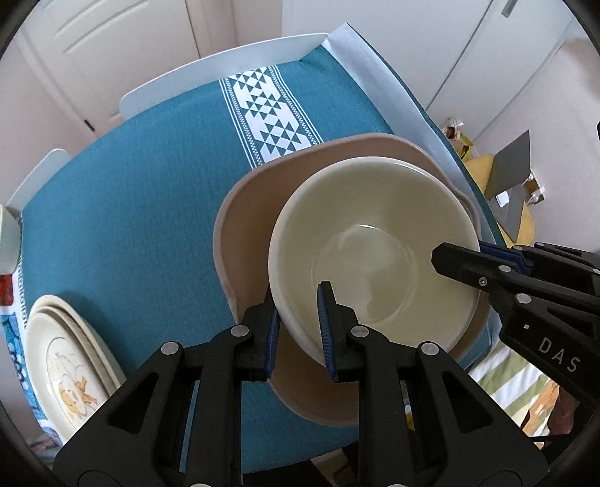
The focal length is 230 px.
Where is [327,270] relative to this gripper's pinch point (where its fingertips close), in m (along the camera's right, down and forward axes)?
(0.019, -0.011, 0.030)

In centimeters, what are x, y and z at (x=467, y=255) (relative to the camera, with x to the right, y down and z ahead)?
(10.3, 1.1, 11.6)

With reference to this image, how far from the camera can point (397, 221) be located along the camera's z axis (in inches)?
6.21

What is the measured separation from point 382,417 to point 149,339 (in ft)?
0.62

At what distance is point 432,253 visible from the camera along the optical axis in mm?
143

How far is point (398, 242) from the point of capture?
0.537ft

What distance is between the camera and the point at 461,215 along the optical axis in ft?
0.42

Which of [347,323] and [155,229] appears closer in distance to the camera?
[347,323]

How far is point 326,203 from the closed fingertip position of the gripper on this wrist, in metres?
0.06

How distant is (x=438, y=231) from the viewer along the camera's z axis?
0.14 m

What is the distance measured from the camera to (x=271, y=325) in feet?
0.28

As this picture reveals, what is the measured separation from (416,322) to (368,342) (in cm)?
9.0

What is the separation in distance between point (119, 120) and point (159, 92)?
0.07 meters

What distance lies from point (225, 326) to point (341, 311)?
0.11 metres

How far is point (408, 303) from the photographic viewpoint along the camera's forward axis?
0.15 m

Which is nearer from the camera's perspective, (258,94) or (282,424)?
(282,424)

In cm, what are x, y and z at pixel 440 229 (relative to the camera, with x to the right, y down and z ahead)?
(9.8, -0.6, 14.1)

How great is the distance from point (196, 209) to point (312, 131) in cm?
13.6

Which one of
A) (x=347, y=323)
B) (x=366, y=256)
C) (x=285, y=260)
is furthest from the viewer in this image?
(x=366, y=256)

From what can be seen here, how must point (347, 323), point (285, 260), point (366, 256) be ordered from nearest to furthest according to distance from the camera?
point (347, 323)
point (285, 260)
point (366, 256)

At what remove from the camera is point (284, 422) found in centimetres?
14.1

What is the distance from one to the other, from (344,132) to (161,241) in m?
0.21

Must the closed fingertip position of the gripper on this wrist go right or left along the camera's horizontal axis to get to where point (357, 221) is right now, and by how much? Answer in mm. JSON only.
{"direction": "right", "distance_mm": 41}

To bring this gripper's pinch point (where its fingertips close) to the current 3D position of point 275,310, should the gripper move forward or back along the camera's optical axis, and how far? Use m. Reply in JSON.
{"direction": "back", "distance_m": 0.033}

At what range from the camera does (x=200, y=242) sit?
17.9 centimetres

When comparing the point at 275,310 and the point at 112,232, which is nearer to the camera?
the point at 275,310

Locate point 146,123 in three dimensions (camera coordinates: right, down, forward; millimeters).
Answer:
(-186, -138, 205)
